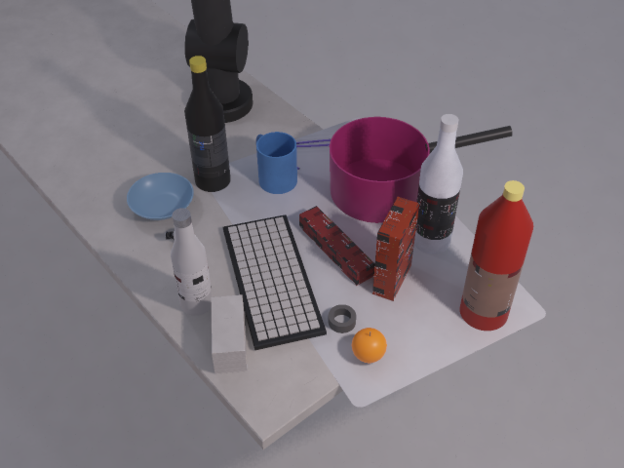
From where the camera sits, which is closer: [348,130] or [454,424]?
[348,130]

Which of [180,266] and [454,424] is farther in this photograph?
[454,424]

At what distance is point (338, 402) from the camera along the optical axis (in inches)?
88.98

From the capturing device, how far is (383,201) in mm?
1567

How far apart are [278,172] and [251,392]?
485 mm

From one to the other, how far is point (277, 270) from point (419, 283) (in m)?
0.269

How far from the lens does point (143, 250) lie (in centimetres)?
156.7

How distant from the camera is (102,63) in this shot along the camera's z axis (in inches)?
78.63

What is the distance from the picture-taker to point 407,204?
141.1cm

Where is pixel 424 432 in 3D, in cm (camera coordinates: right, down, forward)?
(30.9, 54.4, 219.4)

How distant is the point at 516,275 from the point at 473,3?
8.750 ft

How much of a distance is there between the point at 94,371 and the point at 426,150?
126.4 cm

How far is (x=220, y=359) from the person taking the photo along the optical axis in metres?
1.340

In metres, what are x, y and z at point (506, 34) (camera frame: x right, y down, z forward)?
(0.858, -0.879, 3.530)

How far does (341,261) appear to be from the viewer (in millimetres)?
1509

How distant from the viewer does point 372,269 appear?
1.499 meters

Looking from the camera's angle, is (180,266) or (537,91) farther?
(537,91)

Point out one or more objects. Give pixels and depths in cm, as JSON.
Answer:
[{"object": "mug", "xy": [277, 169], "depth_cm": 162.1}, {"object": "keyboard", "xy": [273, 283], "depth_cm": 148.9}]
